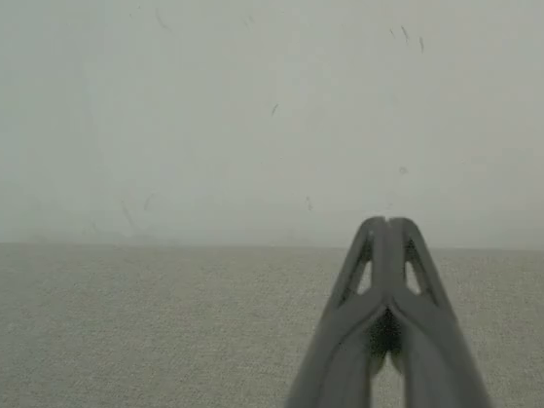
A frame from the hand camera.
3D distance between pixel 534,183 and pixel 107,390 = 46.2 cm.
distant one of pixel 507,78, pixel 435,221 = Pixel 435,221.
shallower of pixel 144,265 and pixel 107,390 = Pixel 107,390.
